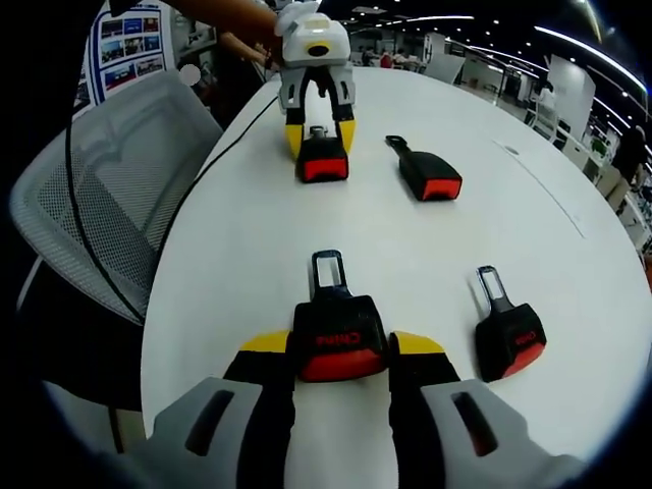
### Can you tell how far the spot at (x=272, y=281) is from the camera in inches? Leave out the unit.
5.9

### From the spot at (x=360, y=322), how far is the spot at (x=459, y=105) in inches? Leave out the unit.
31.2

### Need depth of the spot at (x=459, y=105) from the camera. Use inches. Leave out the unit.
21.2

### Which is nearest the camera out of the spot at (x=471, y=207) and the spot at (x=311, y=100)?
spot at (x=471, y=207)

### How far away does the spot at (x=381, y=303) sit from the point where this was shot in inches? Leave out the unit.
5.5

### Which one is more in the foreground, the spot at (x=360, y=322) or the spot at (x=201, y=199)?
spot at (x=360, y=322)

